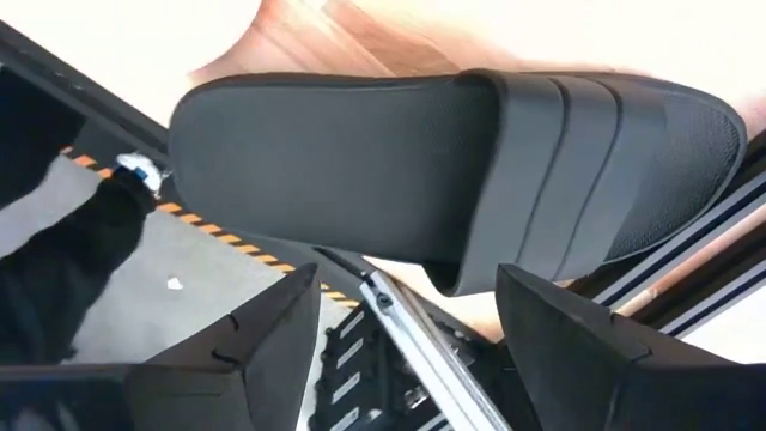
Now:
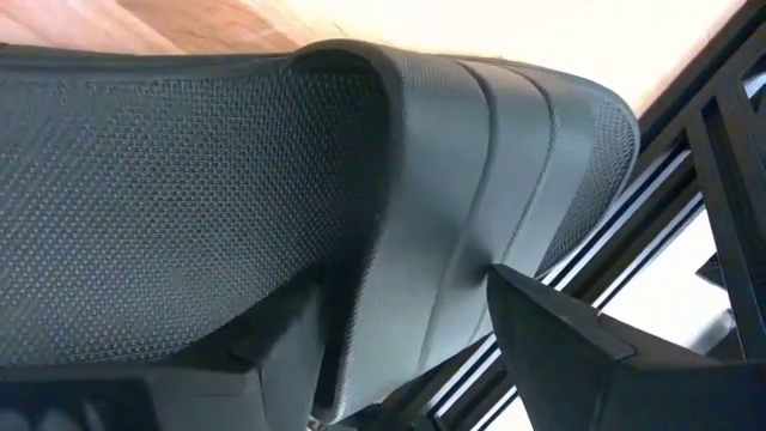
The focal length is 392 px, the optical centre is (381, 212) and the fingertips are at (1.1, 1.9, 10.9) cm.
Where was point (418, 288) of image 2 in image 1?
[511, 230]
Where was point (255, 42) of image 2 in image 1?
[434, 68]
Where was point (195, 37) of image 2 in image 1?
[401, 66]
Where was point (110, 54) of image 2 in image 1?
[359, 76]
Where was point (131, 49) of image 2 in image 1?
[370, 74]
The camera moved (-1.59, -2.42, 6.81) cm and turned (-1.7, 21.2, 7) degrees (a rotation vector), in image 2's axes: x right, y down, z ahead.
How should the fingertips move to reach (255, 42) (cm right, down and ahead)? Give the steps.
In image 1: (434, 68)
Lens distortion: small, but the parallax is too slight for a reliable depth
Depth ≈ 11.4 cm
Right of the camera = (x - centre x) × depth / focal length = (255 - 381) × 11.4 / 392 = -3.7 cm
Down from the camera = (y - centre y) × depth / focal length = (42 - 212) × 11.4 / 392 = -4.9 cm
From the fingertips = (right, down, depth) - fingertips = (-3.7, -4.9, 11.4) - (1.1, 1.9, 10.9) = (-4.8, -6.8, 0.5) cm
Between the fingers? no
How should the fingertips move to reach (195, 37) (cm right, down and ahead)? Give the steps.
In image 1: (401, 66)
Lens distortion: small
With the camera's turn undone = (401, 66) rotated by (1.7, -21.2, -7) degrees = (230, 51)
Shift in x = 230 - 195 = 35 px
Pixels from centre = 230 - 381 = -151 px
Depth = (focal length × move right - pixels from centre × move ahead) / shift = (392 × (-1.59) - (-151) × 6.81) / 35 = (-623.28 - (-1028.31)) / 35 = 405.03 / 35 = 11.6 cm
Right of the camera = (x - centre x) × depth / focal length = (195 - 381) × 11.6 / 392 = -5.5 cm
Down from the camera = (y - centre y) × depth / focal length = (37 - 212) × 11.6 / 392 = -5.2 cm
From the fingertips = (right, down, depth) - fingertips = (-5.5, -5.2, 11.6) - (1.1, 1.9, 10.9) = (-6.6, -7.1, 0.7) cm
Between the fingers? no
